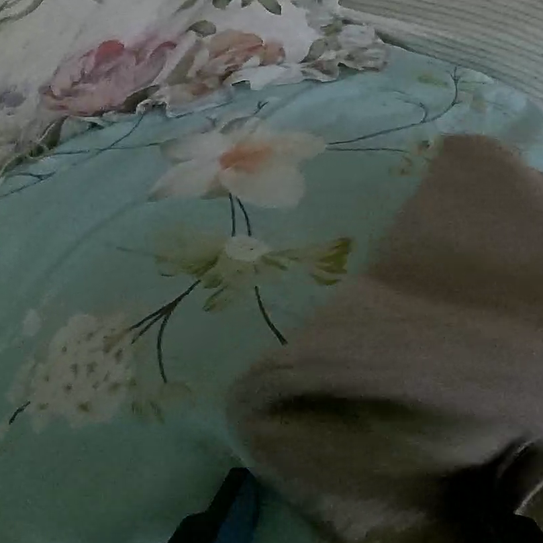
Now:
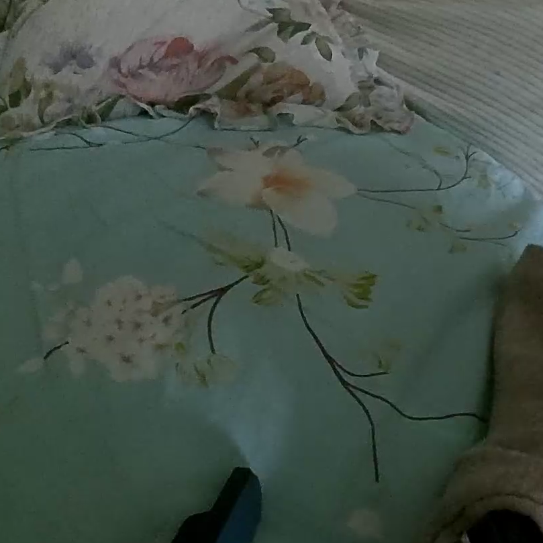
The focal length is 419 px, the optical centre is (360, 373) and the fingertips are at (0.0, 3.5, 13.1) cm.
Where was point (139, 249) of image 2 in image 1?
[89, 280]
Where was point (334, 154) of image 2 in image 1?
[301, 111]
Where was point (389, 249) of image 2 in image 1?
[366, 204]
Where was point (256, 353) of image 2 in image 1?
[209, 370]
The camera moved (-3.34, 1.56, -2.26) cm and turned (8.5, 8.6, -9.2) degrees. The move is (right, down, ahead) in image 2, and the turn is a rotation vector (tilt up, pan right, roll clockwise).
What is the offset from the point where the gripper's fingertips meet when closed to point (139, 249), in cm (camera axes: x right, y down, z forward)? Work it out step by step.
Match in image 1: (89, 280)
Lens distortion: too large to triangulate
Depth by eye ≈ 15.5 cm
Right of the camera ≈ -9.4 cm
Down from the camera ≈ -5.3 cm
From the fingertips = (right, down, depth) − fingertips = (-9.4, -5.3, 15.5) − (0.0, 3.5, 13.1) = (-9.4, -8.8, 2.4) cm
If I closed now, would that point be between the fingertips? no
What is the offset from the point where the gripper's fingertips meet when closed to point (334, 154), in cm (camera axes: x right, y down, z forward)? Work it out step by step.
Match in image 1: (301, 111)
Lens distortion: large, but it mostly cancels out here
Without the rotation = (301, 111) rotated by (-8.5, -8.6, 9.2) degrees = (279, 175)
Parallax in x = 279 − 334 = -55 px
Pixels from centre = 279 − 360 = -81 px
Depth = (focal length × move right − pixels from centre × move ahead) ÷ parallax = (419 × (-3.34) − (-81) × (-2.26)) ÷ (-55) = (-1399.46 − 183.06) ÷ (-55) = -1582.52 ÷ (-55) = 28.8 cm
Right of the camera ≈ -2.0 cm
Down from the camera ≈ -16.7 cm
From the fingertips = (right, down, depth) − fingertips = (-2.0, -16.7, 28.8) − (0.0, 3.5, 13.1) = (-2.0, -20.2, 15.7) cm
If I closed now, would that point be between the fingertips? no
